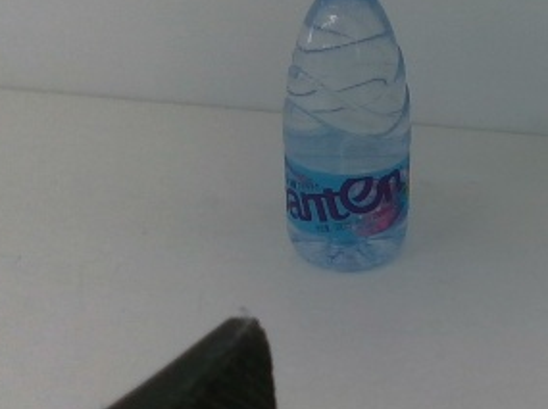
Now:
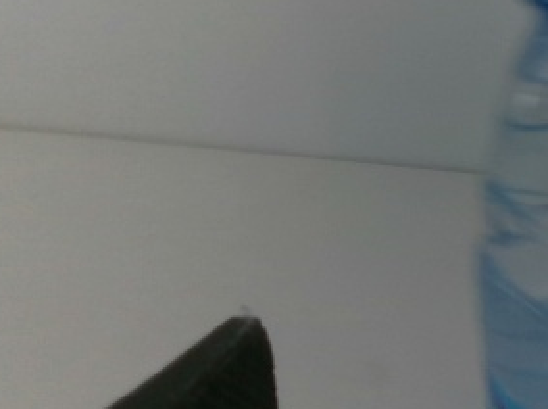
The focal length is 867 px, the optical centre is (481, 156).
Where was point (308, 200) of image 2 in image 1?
[155, 116]
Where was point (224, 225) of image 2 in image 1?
[98, 127]
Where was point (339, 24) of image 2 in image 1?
[182, 2]
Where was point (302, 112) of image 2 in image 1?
[149, 60]
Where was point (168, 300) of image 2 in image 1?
[72, 162]
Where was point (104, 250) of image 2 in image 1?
[16, 137]
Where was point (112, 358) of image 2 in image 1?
[44, 187]
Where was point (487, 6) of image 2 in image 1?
out of view
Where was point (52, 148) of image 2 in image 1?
out of view
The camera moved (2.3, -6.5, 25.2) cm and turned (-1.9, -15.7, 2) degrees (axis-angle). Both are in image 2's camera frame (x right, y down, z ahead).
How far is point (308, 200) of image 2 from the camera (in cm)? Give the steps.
In image 1: (155, 116)
Lens distortion: small
Without the rotation = (155, 116) rotated by (1.9, 15.7, -2) degrees = (405, 97)
Parallax in y = 97 - 200 = -103 px
Pixels from centre = 97 - 156 = -59 px
Depth = (focal length * move down - pixels from centre * move ahead) / parallax = (867 * (-6.5) - (-59) * 25.2) / (-103) = (-5635.5 - (-1486.8)) / (-103) = -4148.7 / (-103) = 40.3 cm
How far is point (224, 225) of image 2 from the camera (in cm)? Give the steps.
In image 1: (98, 127)
Lens distortion: small
Without the rotation = (98, 127) rotated by (1.9, 15.7, -2) degrees = (356, 110)
Parallax in x = 356 - 224 = 132 px
Pixels from centre = 356 - 481 = -125 px
Depth = (focal length * move right - pixels from centre * move ahead) / parallax = (867 * 2.3 - (-125) * 25.2) / 132 = (1994.1 - (-3150)) / 132 = 5144.1 / 132 = 39.0 cm
